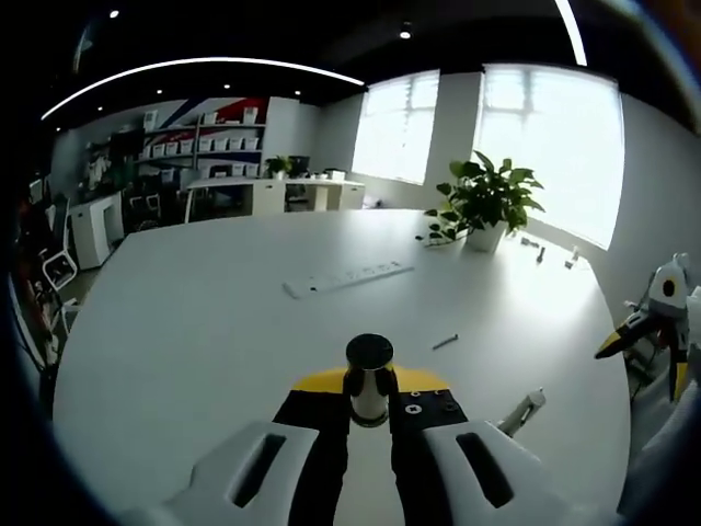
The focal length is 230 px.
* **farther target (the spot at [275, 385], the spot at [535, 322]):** spot at [535, 322]
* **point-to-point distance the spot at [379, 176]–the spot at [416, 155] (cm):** 77
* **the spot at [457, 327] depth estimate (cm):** 34
